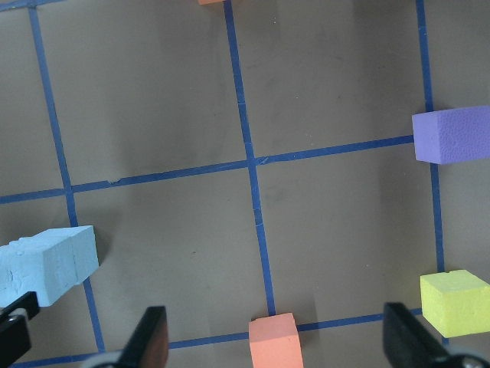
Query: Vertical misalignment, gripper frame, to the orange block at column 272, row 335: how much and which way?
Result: 6.2 inches down
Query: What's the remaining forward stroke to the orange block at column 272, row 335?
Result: Approx. 10.6 inches
